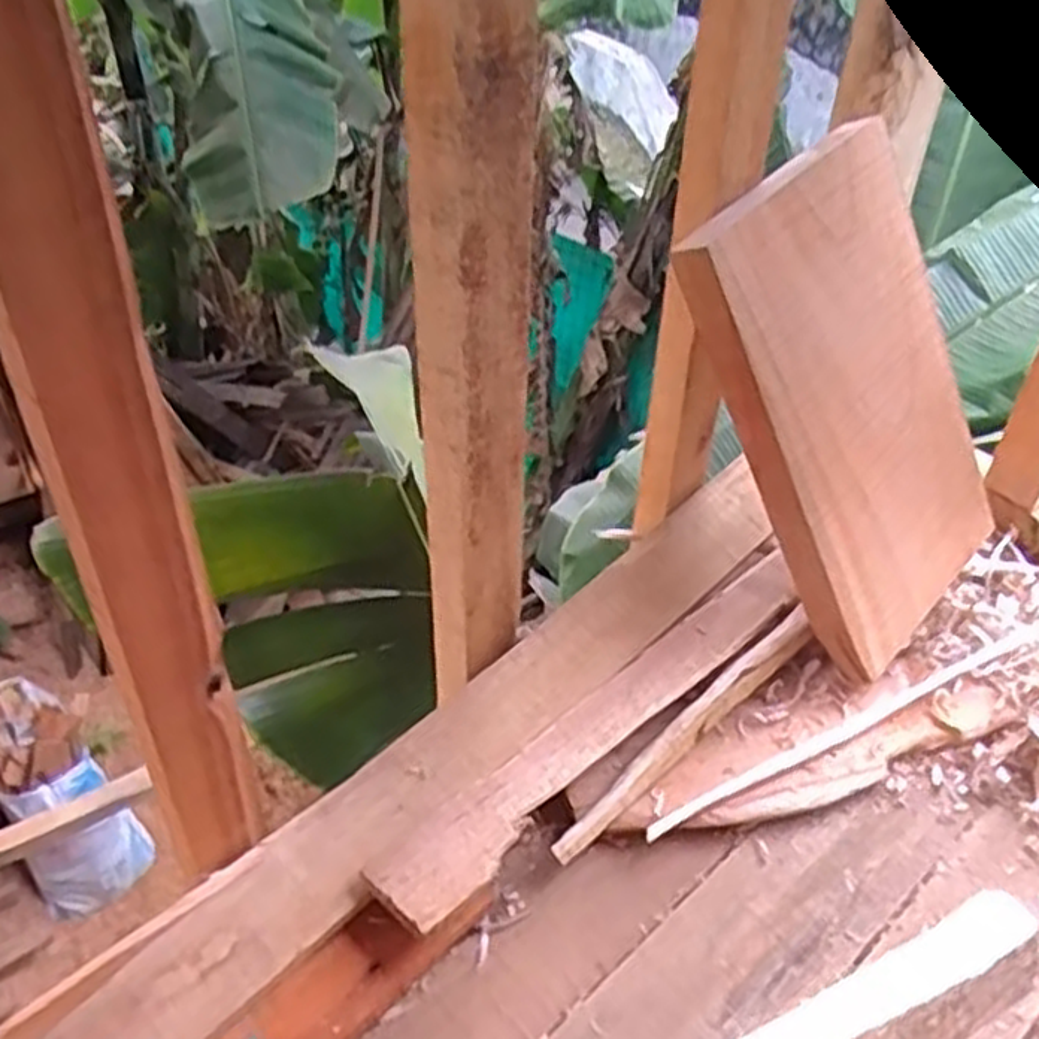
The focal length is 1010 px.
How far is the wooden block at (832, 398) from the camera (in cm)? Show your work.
Opposite edges: (772, 175), (934, 607)
True span ≈ 31.2 cm
Span in pixels = √((934 - 772)² + (607 - 175)²) = 461 px
Distance = focal length · true span / span in pixels = 1010 · 31.2 / 461 = 68.4 cm
